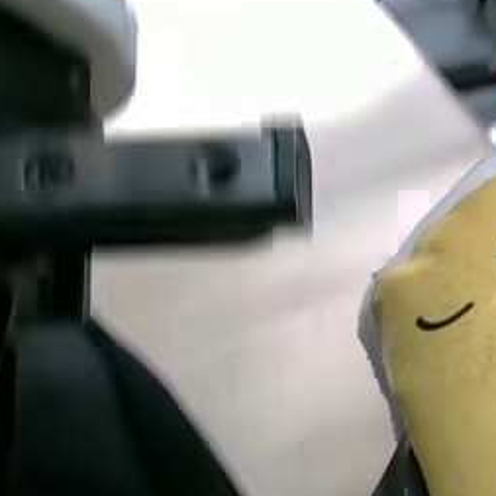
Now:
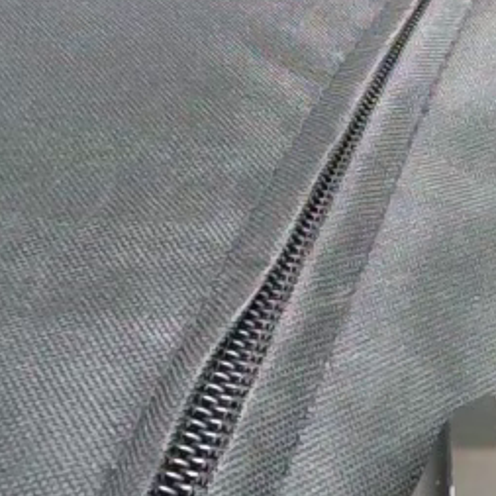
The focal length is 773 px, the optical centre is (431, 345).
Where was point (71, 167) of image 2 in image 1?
out of view
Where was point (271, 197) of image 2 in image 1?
out of view
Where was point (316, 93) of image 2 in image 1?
out of view
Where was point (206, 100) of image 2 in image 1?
out of view
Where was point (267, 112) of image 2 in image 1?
out of view
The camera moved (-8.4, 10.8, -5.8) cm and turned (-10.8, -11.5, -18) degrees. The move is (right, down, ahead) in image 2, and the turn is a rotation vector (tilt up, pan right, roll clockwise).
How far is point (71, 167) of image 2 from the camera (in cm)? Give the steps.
Same point in image 1: out of view, so can't triangulate
Estimated depth ≈ 12.1 cm
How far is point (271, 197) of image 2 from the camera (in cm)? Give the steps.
Same point in image 1: out of view, so can't triangulate
Estimated depth ≈ 11.6 cm
